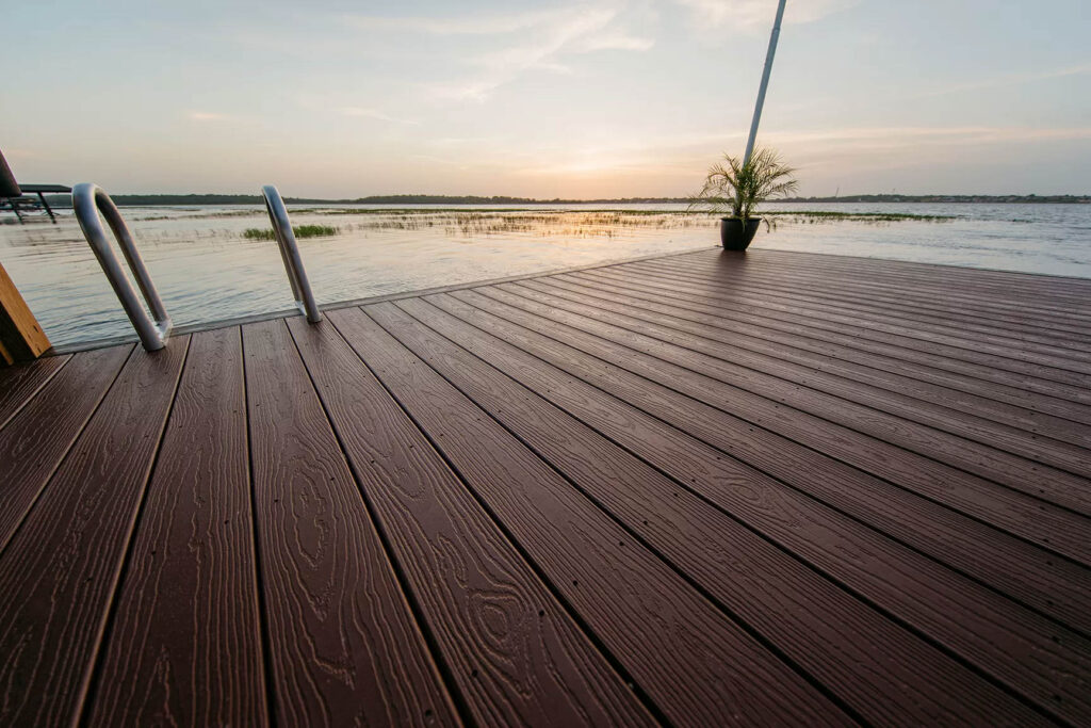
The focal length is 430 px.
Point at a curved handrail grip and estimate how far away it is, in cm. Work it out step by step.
Position in the image: (111, 265)
Edge pixels: (83, 182), (162, 346)
Size in pixels = √((162 − 83)² + (346 − 182)²) = 182 px
True size ≈ 48.0 cm
Distance = focal length × true size / size in pixels = 430 × 48.0 / 182 = 113.4 cm
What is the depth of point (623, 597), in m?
0.808
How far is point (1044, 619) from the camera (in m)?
0.791
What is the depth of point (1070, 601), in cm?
80.2
